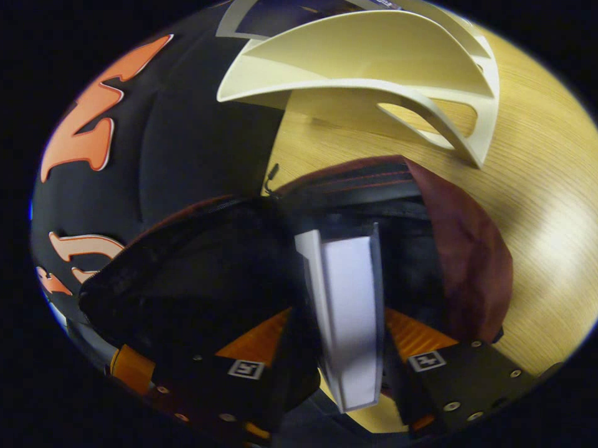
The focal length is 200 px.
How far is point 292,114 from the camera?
39.6 cm

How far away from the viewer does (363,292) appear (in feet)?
0.259

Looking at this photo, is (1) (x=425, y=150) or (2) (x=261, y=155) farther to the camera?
(2) (x=261, y=155)

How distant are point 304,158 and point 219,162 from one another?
19.2 cm

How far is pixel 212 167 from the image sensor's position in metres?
0.389

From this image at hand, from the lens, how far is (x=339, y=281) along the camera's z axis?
7.9 centimetres

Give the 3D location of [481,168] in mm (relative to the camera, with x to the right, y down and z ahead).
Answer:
(156, -58, 113)

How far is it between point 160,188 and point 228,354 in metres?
0.401

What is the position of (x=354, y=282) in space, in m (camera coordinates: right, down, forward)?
(0.023, 0.029, 0.079)

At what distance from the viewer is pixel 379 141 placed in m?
0.213

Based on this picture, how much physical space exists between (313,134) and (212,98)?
0.748 feet

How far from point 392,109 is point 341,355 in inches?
10.59

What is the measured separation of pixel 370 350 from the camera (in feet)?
0.255

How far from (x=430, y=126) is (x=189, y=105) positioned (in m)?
0.397

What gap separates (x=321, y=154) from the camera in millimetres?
305

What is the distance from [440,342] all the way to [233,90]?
291mm

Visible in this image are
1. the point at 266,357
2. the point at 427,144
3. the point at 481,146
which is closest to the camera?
the point at 266,357

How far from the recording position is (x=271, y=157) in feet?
1.548

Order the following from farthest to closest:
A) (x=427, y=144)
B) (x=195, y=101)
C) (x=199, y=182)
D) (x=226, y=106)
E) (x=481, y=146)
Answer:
1. (x=199, y=182)
2. (x=226, y=106)
3. (x=195, y=101)
4. (x=427, y=144)
5. (x=481, y=146)

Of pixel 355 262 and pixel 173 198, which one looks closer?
pixel 355 262

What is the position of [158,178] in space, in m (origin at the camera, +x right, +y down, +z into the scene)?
(-0.289, -0.104, 0.322)

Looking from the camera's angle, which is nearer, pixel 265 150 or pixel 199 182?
pixel 199 182

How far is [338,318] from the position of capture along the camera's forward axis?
7.9 cm
